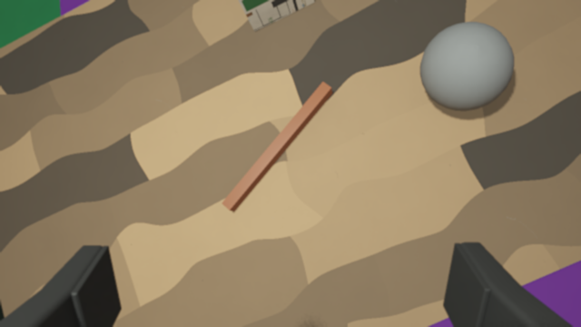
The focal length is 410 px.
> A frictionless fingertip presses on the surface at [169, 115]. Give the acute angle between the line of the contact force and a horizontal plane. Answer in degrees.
90°.
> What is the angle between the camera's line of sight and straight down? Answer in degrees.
15°.
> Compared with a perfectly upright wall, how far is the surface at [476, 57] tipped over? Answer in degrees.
79°.
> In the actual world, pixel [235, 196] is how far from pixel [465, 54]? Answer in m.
0.208 m.
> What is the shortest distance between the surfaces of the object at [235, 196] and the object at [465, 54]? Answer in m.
0.073 m.
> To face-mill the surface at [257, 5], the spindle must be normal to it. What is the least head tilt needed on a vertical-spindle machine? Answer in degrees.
90°.
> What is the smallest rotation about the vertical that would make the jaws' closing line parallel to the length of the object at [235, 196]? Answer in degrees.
49°.
